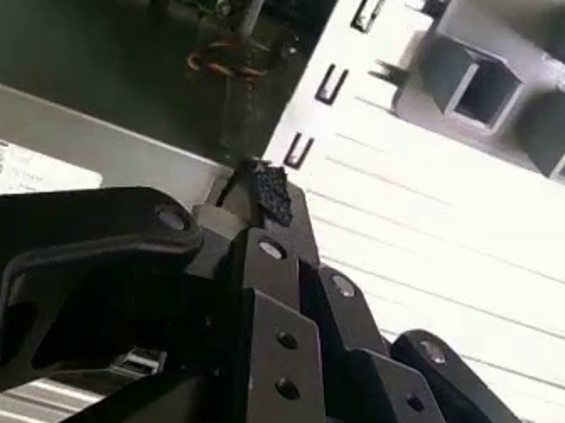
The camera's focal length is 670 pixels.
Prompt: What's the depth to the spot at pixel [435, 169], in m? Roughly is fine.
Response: ~0.40 meters

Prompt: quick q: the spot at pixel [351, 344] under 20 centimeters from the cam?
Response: yes

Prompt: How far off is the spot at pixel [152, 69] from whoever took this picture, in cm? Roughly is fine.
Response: ~26 centimeters

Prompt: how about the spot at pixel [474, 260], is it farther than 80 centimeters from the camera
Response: no

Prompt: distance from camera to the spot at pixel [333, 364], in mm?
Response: ~103 millimeters

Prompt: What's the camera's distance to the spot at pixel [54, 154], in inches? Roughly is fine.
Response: ~8 inches

